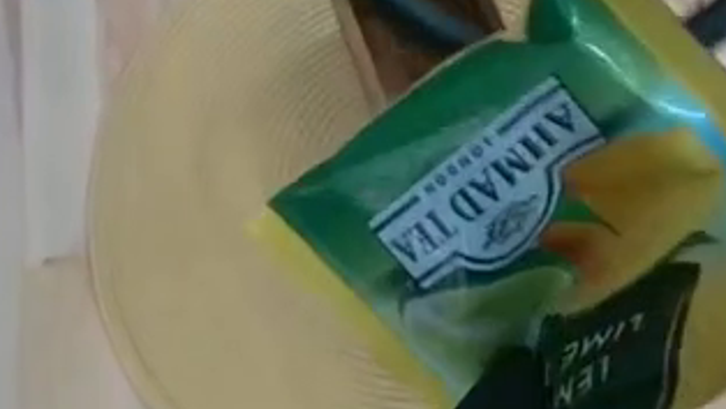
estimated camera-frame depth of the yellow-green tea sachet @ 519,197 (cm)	10.9
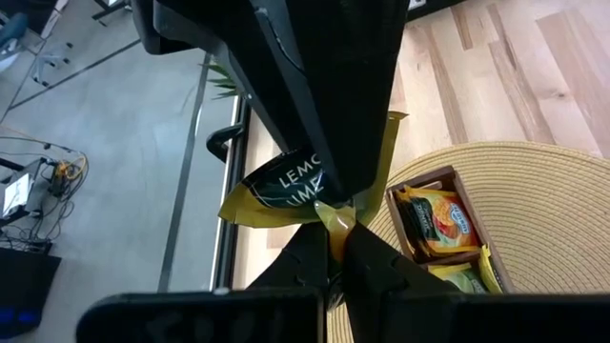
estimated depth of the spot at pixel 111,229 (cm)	205.5
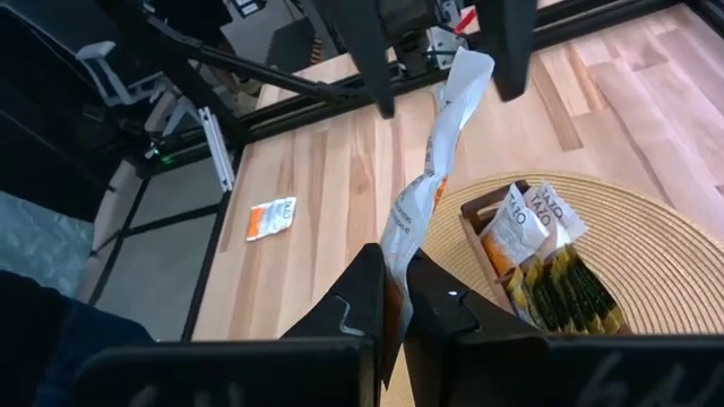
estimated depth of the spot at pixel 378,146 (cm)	57.4
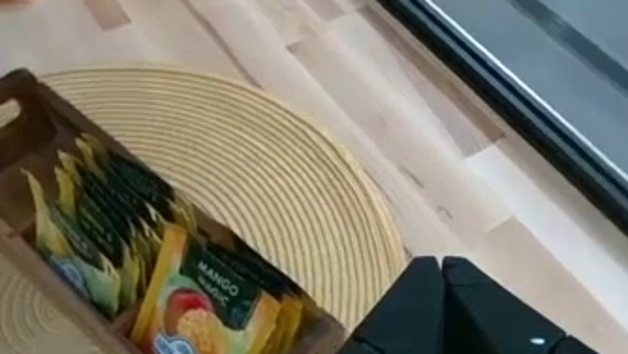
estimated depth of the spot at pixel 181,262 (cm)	28.7
